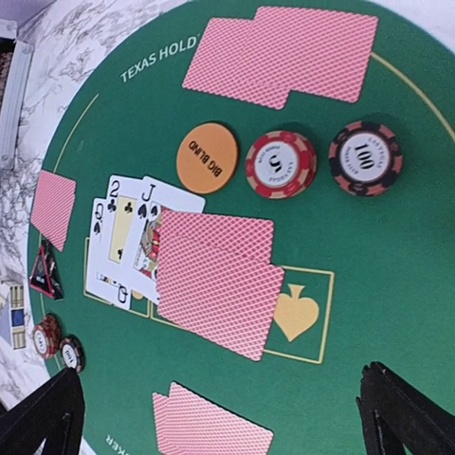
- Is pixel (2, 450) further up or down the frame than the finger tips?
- Down
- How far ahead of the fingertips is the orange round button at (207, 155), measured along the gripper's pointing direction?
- Roughly 15.5 centimeters
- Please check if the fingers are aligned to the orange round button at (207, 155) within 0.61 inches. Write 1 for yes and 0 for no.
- 0
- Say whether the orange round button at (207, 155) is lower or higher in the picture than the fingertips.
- Higher
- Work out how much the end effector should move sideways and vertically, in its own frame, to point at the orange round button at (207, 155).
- Left: 0.9 centimeters, then up: 3.4 centimeters
